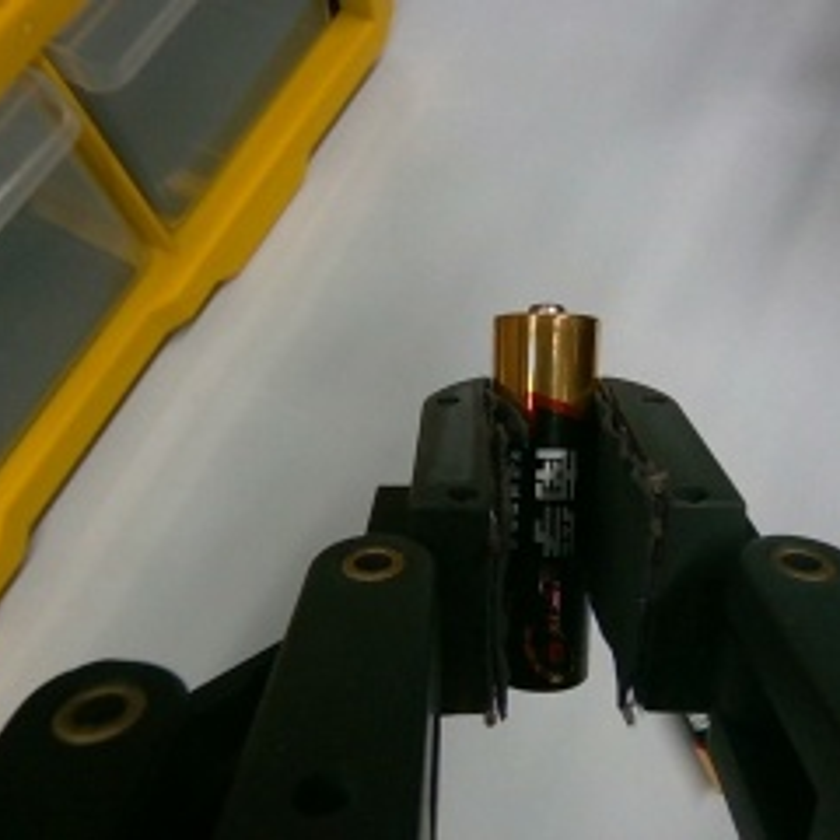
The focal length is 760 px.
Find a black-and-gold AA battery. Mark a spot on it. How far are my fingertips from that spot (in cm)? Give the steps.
Where the fingertips would meet: at (536, 471), depth ≈ 11.4 cm
Black-and-gold AA battery: at (540, 337), depth ≈ 8.7 cm
Ahead = object depth − fingertip depth = 8.7 − 11.4 = -2.7 cm
Right of the fingertips ≈ -0.2 cm
Down from the fingertips ≈ -1.7 cm
Total distance = √(ahead² + right² + down²) = √((-2.7)² + (-0.2)² + (-1.7)²) = 3.2 cm
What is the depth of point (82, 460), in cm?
25.5
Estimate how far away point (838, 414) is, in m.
0.252
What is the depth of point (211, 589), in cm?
23.8
